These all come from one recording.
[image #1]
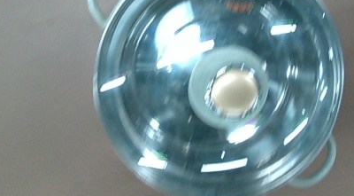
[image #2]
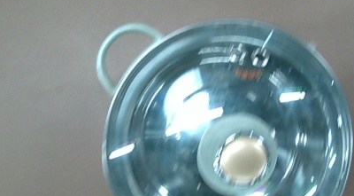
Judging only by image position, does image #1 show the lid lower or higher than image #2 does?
higher
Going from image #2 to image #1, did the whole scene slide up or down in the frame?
up
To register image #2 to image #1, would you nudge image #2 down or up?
up
